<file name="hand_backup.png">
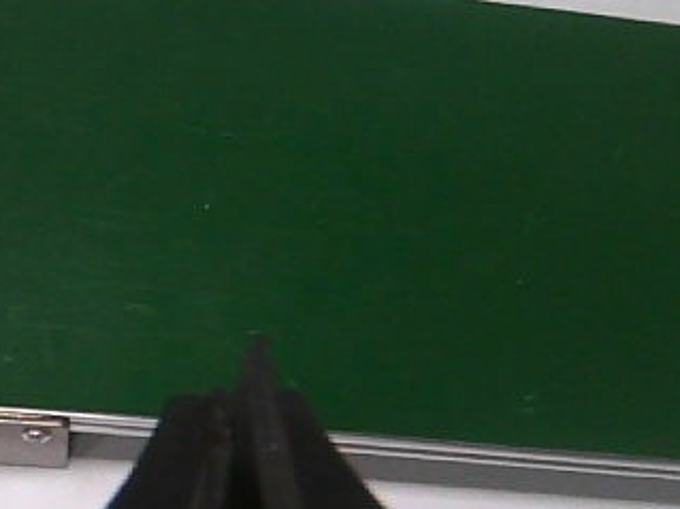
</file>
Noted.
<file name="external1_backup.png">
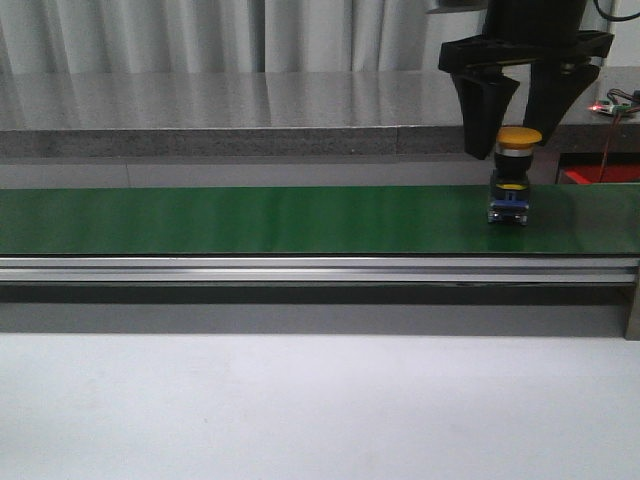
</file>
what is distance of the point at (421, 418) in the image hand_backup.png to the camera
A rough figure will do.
30 cm.
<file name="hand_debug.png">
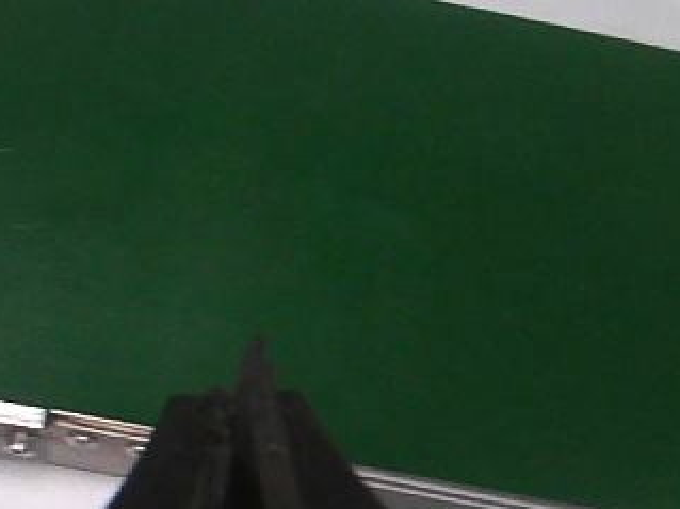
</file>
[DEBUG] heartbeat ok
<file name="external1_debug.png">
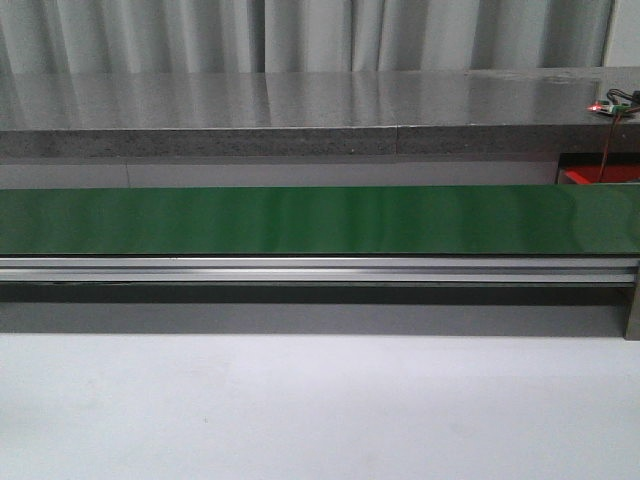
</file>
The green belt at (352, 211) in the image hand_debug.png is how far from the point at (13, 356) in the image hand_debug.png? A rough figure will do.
10 cm.
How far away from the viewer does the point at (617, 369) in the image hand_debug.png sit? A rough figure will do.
31 cm.
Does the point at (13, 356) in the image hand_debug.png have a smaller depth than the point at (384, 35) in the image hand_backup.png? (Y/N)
Y.
